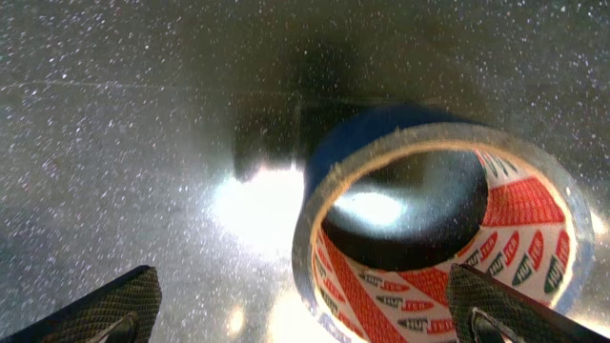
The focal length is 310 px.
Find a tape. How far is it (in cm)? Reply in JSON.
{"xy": [374, 305], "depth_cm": 12.7}
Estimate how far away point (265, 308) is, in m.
0.165
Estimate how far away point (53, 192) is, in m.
0.153
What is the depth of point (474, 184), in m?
0.134
